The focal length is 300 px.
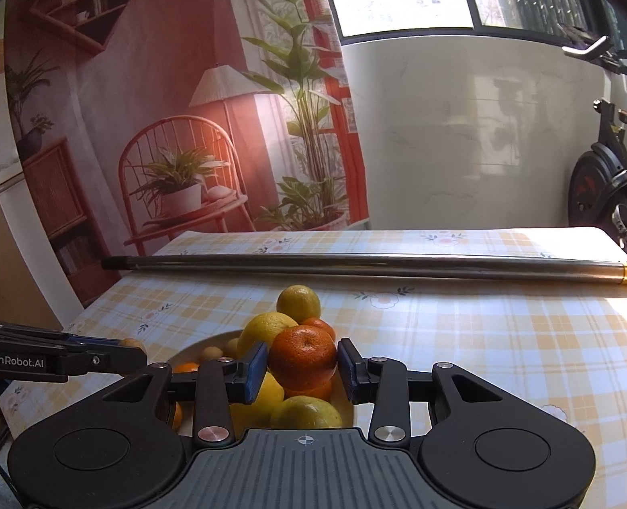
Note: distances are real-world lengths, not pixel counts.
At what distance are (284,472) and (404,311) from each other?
0.281 meters

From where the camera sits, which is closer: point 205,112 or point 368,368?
point 368,368

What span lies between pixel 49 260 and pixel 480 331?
1264 mm

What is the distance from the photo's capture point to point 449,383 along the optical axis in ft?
0.250

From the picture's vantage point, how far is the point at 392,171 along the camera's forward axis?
1.338m

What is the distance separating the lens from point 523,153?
1.073 meters

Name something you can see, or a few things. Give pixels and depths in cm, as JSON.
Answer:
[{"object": "tangerine", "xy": [303, 358], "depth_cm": 13.5}]

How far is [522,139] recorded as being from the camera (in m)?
1.046

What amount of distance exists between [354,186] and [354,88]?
475 mm

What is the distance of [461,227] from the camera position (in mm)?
1358

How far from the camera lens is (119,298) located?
449 millimetres

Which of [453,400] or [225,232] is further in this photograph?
[225,232]

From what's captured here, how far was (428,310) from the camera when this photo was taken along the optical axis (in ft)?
0.964

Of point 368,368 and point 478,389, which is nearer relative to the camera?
point 478,389

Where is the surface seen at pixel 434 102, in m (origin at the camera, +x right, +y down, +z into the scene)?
(0.536, -0.679, 1.125)

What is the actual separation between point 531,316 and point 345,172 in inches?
39.53

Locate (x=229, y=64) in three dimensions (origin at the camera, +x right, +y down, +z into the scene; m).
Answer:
(-0.271, -0.647, 0.834)

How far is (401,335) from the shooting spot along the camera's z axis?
0.892 feet
